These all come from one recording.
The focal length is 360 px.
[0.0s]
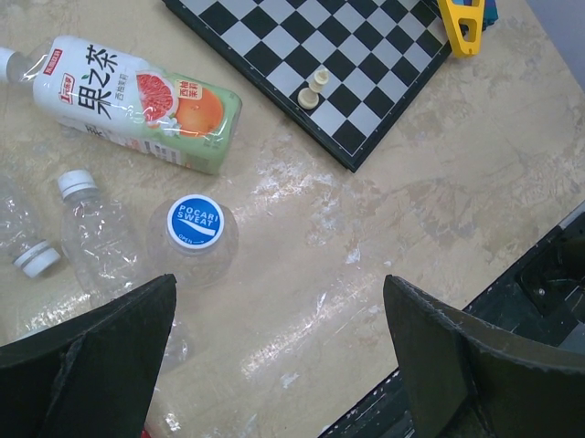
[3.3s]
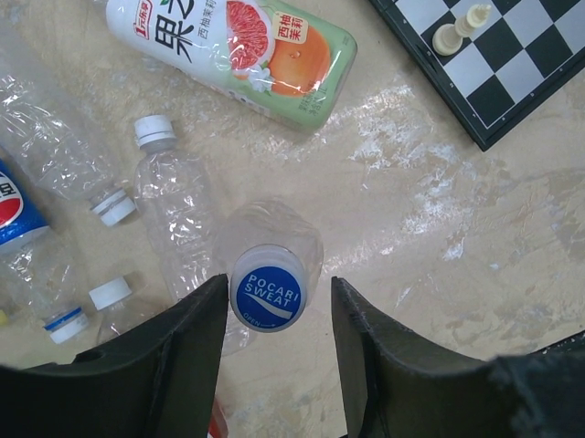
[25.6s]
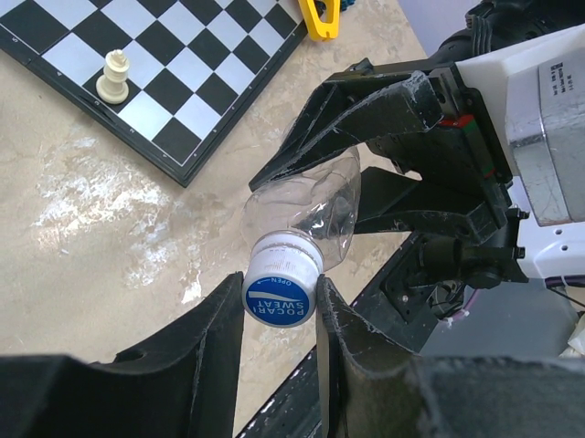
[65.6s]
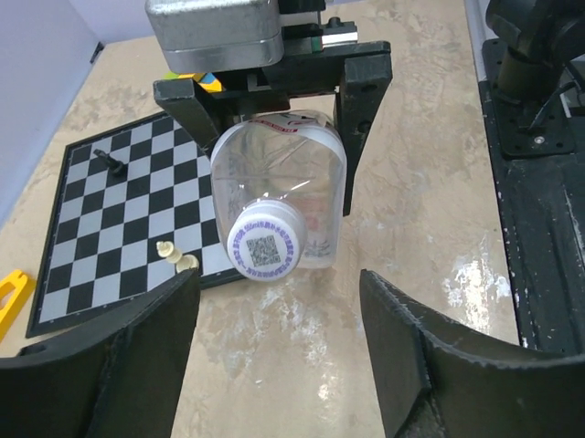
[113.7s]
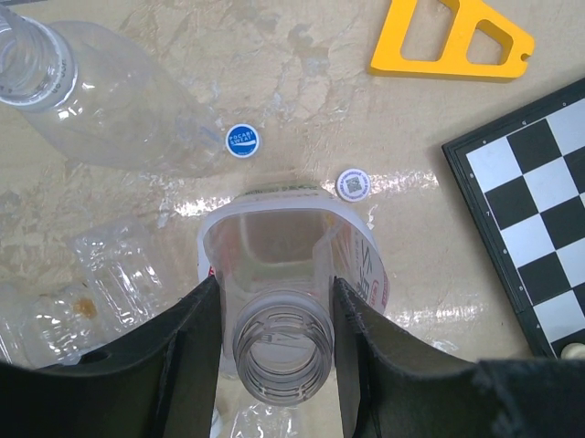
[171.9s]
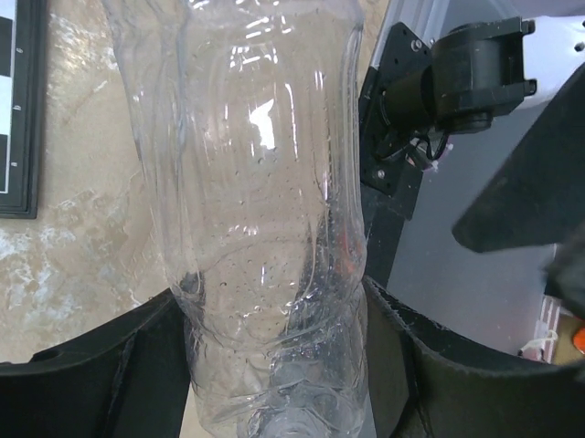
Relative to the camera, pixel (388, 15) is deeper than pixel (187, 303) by 302 mm.
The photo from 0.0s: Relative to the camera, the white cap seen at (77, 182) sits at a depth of 335 mm.
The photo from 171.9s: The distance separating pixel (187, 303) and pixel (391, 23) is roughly 431 mm.
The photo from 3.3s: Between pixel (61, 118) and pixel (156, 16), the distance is 120 mm.
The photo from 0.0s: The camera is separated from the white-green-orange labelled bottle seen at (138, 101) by 320 mm.
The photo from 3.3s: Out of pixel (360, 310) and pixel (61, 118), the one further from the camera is pixel (61, 118).
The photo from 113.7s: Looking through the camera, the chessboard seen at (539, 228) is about 297 mm away.
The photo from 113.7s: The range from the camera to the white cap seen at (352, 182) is 306 mm.
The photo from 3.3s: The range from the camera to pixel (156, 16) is 244 mm.
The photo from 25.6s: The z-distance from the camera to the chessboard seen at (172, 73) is 350 mm.
